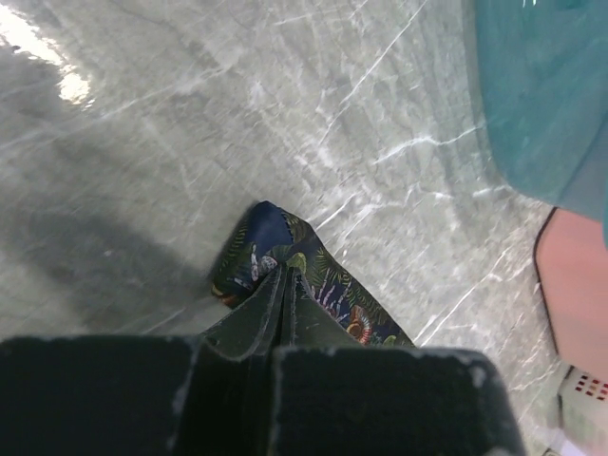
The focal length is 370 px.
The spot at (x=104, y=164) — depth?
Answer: around 10.6 centimetres
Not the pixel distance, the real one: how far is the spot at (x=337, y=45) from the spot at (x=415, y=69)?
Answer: around 5.1 centimetres
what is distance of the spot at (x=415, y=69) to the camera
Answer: around 17.6 centimetres
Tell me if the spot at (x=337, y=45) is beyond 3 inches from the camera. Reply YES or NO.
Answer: YES
